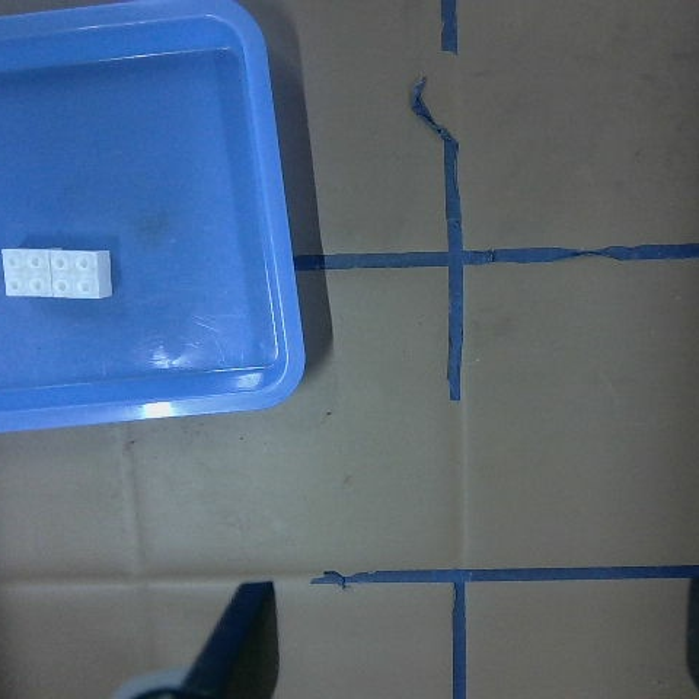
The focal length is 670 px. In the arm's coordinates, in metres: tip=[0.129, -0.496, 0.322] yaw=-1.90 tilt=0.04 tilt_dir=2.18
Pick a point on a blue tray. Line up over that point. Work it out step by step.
Blue tray: pixel (120, 130)
Where the gripper would land: (458, 372)
Offset right in the image: about -0.228 m
Offset up in the image: about 0.170 m
Image right, in the arm's axes = (cos(yaw), sin(yaw)) = (cos(-1.90), sin(-1.90)) = (-0.323, -0.946)
Image up, in the arm's axes = (-sin(yaw), cos(yaw)) = (0.946, -0.323)
Move = offset right * image right + offset up * image up = -0.228 * (-0.323, -0.946) + 0.170 * (0.946, -0.323) = (0.234, 0.161) m
New position = tip + move = (0.129, -0.496) + (0.234, 0.161) = (0.363, -0.335) m
Length of the move = sqrt(0.234^2 + 0.161^2) = 0.284 m
Lined up before the move (within 0.02 m)? 0.284 >= 0.02, so no
